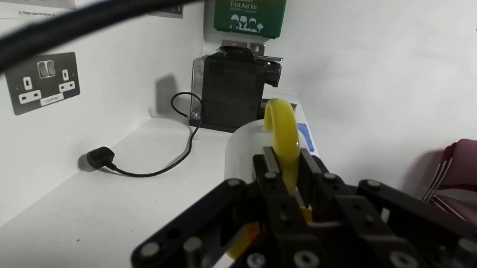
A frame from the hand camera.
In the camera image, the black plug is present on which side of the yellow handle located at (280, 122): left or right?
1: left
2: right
1
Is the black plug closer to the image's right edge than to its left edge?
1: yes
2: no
2
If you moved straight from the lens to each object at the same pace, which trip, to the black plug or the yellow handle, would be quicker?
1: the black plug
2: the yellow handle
2
